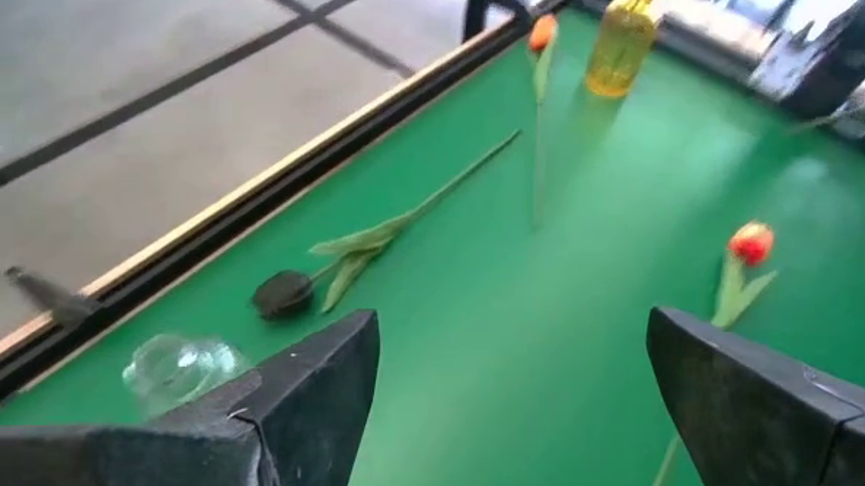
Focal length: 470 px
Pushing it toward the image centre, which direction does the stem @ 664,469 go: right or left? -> Left.
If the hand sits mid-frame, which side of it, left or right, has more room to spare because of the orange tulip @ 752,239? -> Left.
